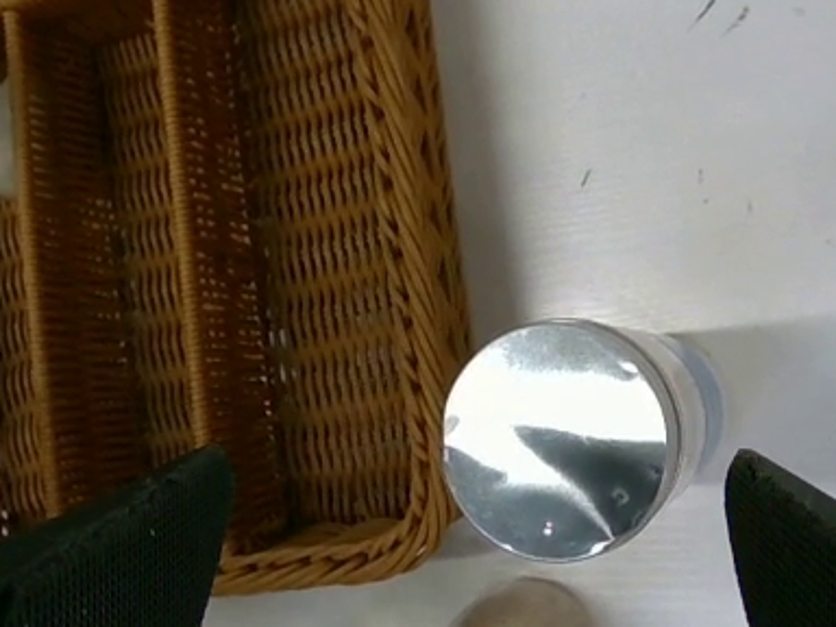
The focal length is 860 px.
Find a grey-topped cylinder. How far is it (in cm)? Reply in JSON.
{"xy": [584, 425], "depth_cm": 19.8}
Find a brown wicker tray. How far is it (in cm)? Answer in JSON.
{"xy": [220, 262], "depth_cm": 36.5}
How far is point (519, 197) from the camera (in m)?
0.362
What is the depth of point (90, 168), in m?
0.413
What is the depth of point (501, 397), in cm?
20.4
